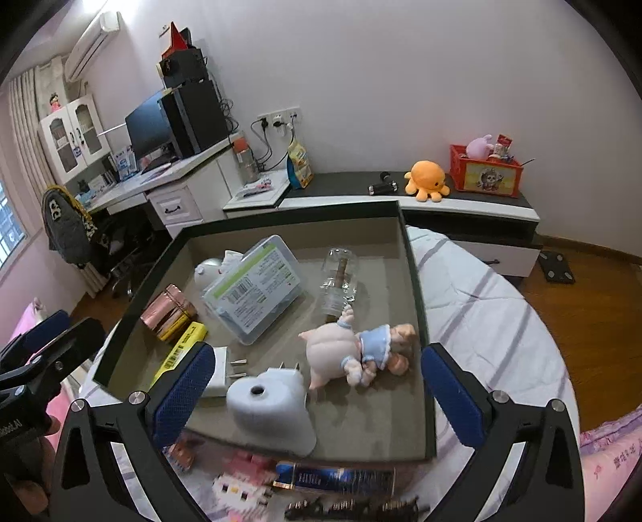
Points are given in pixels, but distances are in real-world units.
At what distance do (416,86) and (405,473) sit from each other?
125.8 centimetres

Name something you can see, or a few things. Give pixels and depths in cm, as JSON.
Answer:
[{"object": "box", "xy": [413, 281], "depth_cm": 17.5}]

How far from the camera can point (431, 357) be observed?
0.305 ft

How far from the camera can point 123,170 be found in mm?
1491

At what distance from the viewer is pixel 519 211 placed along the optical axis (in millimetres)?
743

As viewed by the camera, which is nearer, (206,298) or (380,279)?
(206,298)

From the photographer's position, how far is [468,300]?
19.8 cm

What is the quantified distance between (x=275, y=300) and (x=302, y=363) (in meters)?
0.059

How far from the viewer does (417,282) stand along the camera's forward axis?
0.535 ft

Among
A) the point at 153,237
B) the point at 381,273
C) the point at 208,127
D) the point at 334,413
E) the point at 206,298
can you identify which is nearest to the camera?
the point at 334,413

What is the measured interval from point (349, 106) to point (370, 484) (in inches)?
50.02

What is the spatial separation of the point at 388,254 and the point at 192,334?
21.9 centimetres

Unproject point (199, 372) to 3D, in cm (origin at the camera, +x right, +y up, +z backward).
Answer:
(-4.9, -4.1, -9.0)

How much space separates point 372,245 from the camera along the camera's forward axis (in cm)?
27.3

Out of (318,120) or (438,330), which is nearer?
(438,330)

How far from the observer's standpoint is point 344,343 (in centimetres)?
15.7

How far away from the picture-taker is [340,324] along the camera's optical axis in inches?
6.56

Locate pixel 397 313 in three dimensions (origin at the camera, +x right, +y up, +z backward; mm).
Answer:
(70, -33, -205)
